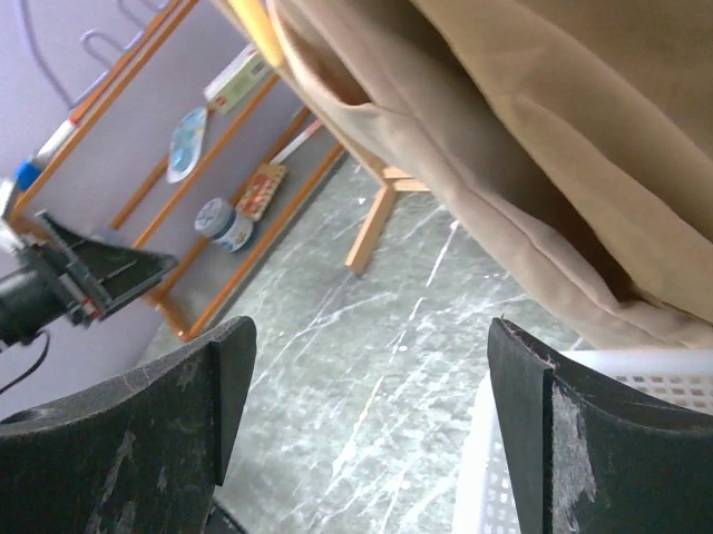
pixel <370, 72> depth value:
17.2 centimeters
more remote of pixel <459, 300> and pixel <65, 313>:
pixel <459, 300>
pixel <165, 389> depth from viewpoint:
9.3 centimeters
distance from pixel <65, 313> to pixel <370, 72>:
40.0 centimeters
